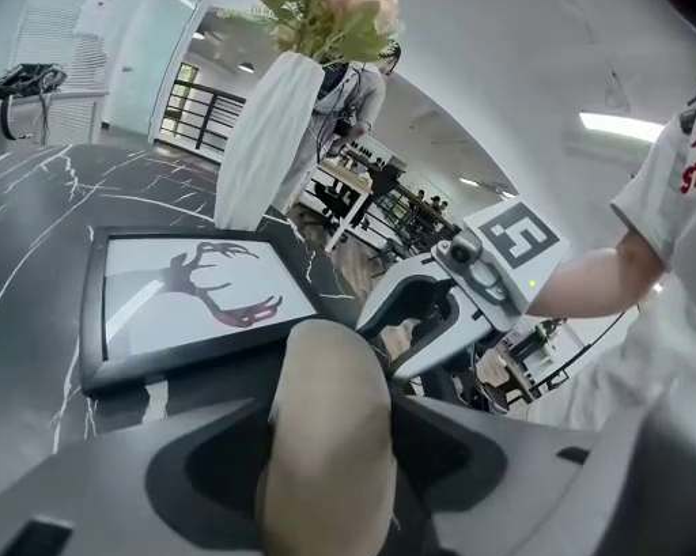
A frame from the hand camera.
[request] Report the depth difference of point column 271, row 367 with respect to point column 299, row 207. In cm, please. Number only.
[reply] -244.0
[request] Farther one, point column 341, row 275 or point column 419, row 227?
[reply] point column 419, row 227
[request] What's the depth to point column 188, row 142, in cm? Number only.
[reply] 229.0
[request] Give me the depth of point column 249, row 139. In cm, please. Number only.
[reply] 17.0
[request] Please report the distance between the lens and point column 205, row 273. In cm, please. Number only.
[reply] 15.4
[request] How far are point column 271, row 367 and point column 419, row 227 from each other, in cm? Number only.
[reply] 331.7
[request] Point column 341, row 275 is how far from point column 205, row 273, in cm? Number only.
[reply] 19.4
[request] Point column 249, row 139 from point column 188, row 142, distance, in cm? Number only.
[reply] 368.4
